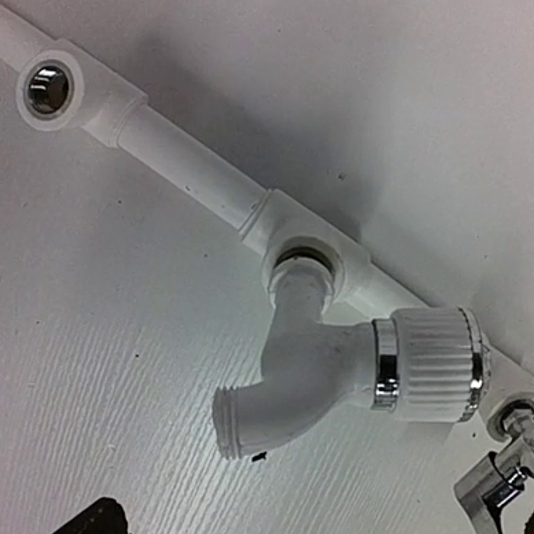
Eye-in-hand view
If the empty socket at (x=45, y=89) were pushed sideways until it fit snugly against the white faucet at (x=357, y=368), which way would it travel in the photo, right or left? right
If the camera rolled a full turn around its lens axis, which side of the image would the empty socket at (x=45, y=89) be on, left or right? left
